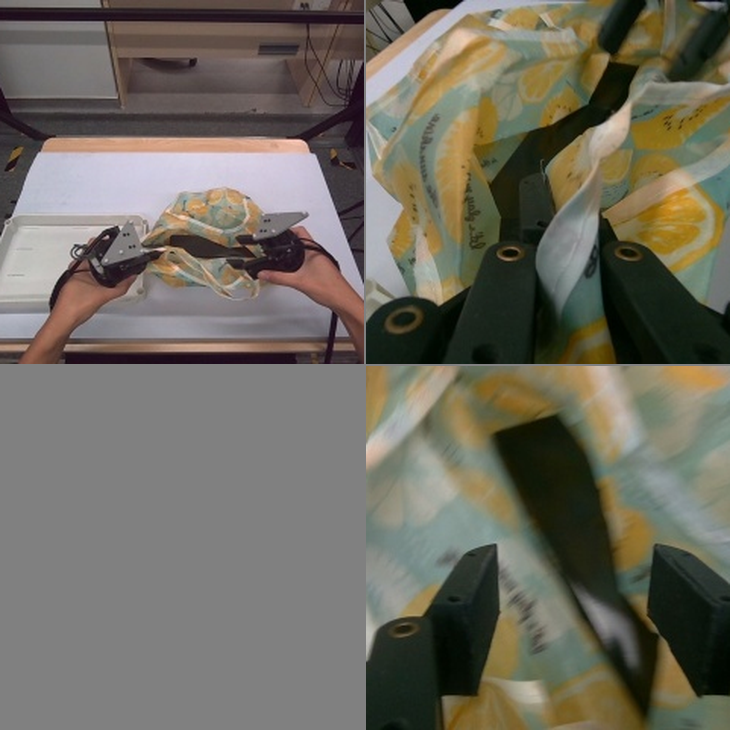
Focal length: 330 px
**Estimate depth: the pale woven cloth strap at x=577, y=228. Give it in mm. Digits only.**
74

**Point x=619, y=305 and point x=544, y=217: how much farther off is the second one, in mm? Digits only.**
23

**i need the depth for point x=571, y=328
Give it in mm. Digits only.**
67

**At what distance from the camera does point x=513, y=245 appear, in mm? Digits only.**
78

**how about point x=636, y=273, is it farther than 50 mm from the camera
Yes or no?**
Yes.

